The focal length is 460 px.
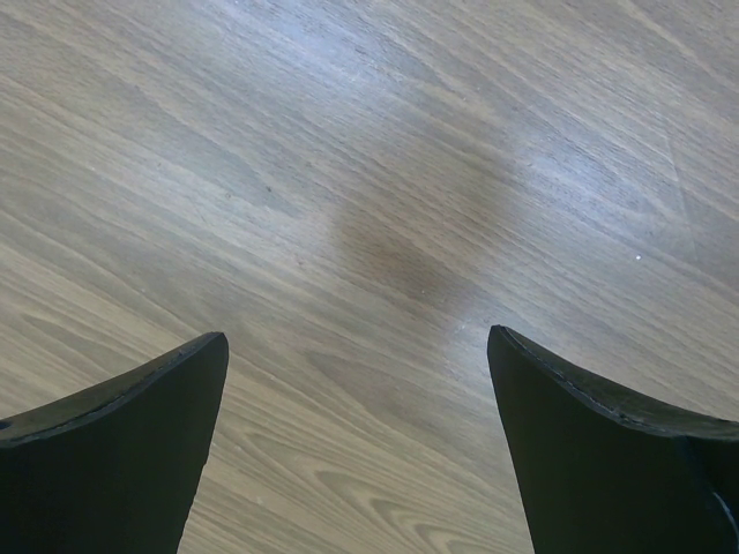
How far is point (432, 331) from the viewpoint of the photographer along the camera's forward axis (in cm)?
22.3

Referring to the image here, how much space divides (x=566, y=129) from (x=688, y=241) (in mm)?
72

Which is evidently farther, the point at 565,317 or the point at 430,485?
the point at 430,485

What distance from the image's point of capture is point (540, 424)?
0.346 ft

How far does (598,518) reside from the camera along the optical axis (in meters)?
0.079

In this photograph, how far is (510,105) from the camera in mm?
186

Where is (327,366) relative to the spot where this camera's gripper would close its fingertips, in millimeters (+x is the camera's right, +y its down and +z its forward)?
(-18, 25, 88)

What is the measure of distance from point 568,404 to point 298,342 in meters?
0.164

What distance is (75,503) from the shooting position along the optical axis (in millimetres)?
74

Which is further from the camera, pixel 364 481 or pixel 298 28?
pixel 364 481

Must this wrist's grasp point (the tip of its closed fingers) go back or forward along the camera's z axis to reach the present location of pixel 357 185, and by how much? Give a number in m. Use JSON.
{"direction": "forward", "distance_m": 0.056}

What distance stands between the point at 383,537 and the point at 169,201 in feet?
0.732

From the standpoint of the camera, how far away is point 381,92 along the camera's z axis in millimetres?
192

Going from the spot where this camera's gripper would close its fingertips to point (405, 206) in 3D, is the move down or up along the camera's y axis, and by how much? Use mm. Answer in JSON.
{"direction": "up", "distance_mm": 53}

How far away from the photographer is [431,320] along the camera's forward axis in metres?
0.221

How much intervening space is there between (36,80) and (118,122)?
0.043 metres

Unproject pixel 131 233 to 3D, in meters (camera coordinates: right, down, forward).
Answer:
(-0.122, -0.024, 0.230)

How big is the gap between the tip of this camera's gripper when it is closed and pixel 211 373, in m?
0.045

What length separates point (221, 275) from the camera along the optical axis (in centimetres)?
23.0

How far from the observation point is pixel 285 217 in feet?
0.706

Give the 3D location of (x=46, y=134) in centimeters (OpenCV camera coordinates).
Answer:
(-15.8, -7.1, 21.9)

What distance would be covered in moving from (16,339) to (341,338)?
193mm

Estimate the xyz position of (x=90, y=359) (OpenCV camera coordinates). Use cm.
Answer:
(-16.1, 4.5, 25.9)

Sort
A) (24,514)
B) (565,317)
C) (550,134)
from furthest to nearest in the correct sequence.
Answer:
(565,317)
(550,134)
(24,514)

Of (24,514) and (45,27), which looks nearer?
(24,514)

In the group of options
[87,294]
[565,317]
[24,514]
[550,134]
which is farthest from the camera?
[87,294]

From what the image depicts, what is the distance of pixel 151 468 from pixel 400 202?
5.67 inches
